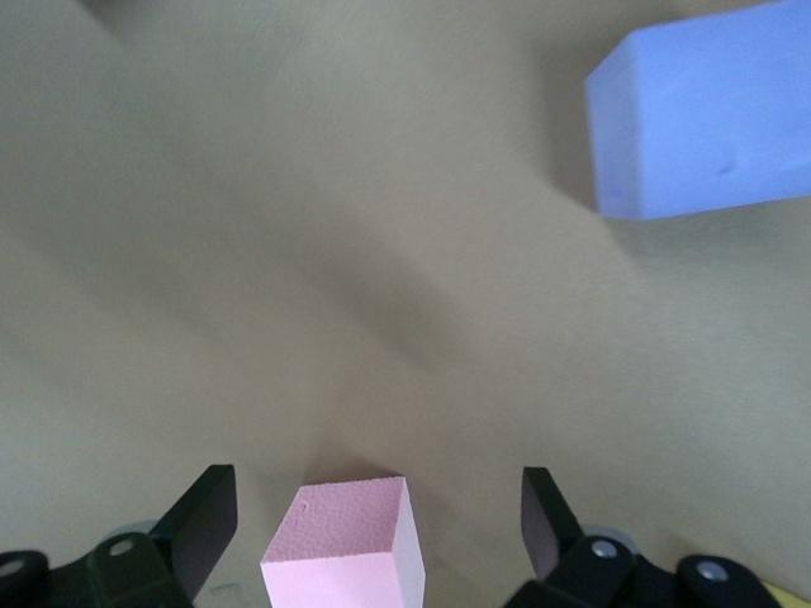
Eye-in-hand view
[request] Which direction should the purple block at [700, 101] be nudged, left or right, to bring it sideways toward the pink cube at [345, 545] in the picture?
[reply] left
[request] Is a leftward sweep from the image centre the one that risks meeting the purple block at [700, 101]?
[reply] no
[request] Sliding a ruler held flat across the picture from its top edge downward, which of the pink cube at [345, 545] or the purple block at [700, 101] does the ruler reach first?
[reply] the purple block
